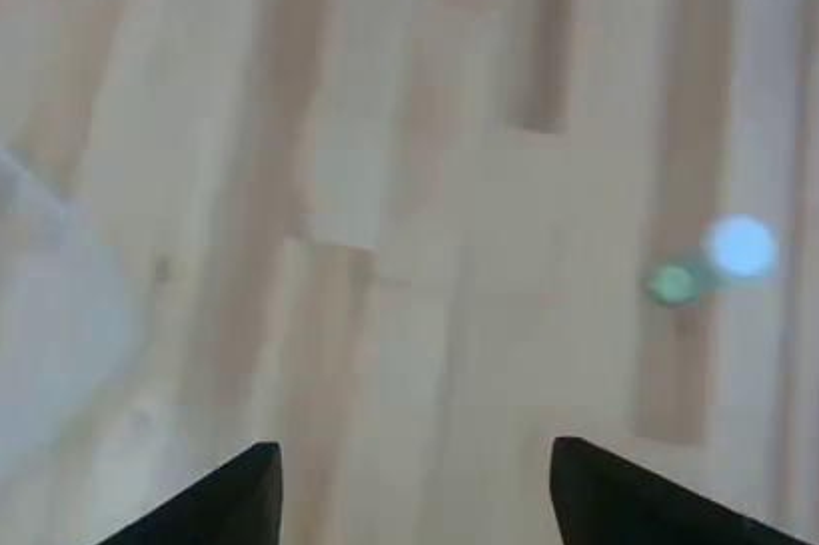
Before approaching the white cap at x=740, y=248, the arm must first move 15 cm to the right and 1 cm up.
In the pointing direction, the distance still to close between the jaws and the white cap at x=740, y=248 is 17 cm.
